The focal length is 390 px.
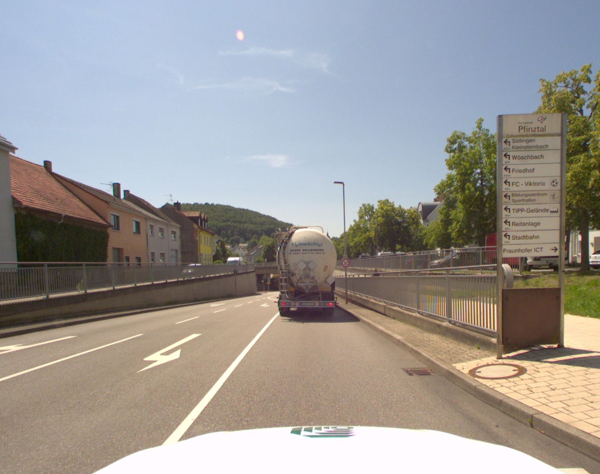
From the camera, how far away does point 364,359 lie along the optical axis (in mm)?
7116

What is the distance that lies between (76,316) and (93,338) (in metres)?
6.55

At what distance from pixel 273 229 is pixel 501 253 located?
409 inches

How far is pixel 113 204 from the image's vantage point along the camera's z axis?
37.0 meters

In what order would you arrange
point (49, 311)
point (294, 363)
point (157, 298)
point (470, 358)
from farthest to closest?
point (157, 298), point (49, 311), point (294, 363), point (470, 358)

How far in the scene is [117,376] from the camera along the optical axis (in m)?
6.14

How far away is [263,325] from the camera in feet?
44.8

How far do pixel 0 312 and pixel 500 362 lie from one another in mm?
13790

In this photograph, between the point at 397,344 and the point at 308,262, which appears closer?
the point at 397,344

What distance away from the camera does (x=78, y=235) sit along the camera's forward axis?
2802 cm

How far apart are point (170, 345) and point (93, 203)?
28.3 metres

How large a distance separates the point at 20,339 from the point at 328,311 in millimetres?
11077

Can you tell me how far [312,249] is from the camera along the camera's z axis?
15.5 metres

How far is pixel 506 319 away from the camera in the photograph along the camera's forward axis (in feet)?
19.0

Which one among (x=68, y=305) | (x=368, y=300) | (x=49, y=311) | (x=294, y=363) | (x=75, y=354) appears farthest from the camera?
(x=368, y=300)

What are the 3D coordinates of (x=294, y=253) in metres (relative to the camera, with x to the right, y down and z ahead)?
(-0.19, 0.69, 15.47)

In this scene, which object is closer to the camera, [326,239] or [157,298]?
[326,239]

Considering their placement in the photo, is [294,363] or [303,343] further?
[303,343]

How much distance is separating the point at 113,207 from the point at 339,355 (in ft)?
105

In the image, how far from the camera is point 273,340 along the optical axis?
9.96 meters

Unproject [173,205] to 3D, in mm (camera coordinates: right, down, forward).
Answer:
(-21525, -5144, 68360)

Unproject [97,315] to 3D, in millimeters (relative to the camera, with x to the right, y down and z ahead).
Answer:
(-8691, 3407, 16795)

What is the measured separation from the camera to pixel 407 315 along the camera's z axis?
1169 centimetres
